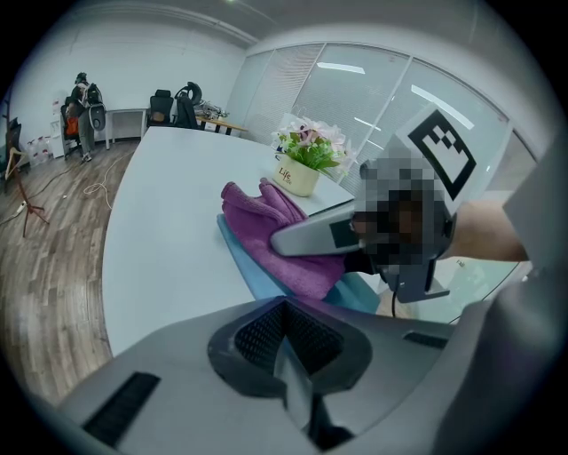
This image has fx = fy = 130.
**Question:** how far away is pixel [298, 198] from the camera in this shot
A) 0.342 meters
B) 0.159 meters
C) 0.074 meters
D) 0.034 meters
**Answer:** A)

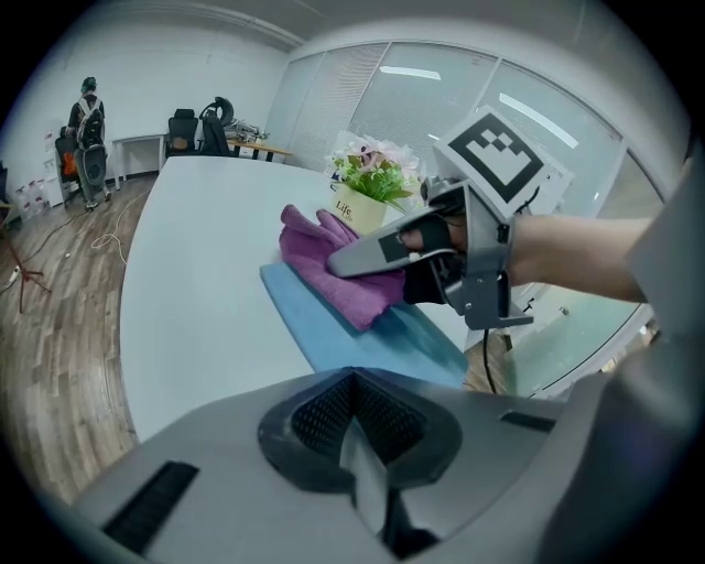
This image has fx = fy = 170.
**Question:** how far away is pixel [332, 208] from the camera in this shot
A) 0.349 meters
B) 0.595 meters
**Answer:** A)

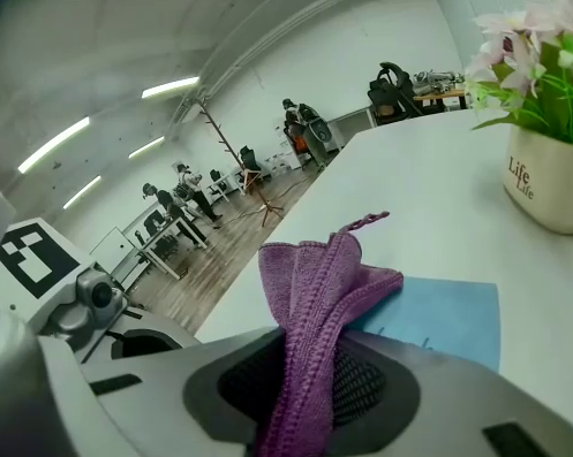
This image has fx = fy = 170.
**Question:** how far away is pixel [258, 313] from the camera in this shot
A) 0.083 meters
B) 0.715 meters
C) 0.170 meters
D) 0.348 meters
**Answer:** C)

